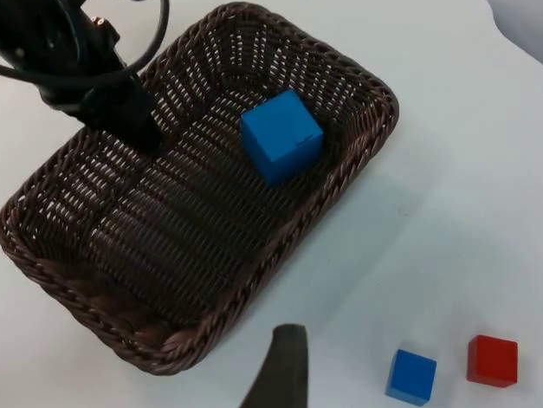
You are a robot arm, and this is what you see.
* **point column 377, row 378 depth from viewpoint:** 15.9 in
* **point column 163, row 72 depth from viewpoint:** 17.9 in
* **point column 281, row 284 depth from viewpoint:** 17.3 in
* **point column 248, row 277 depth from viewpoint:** 14.4 in
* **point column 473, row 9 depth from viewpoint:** 22.9 in
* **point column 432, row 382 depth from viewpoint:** 14.7 in
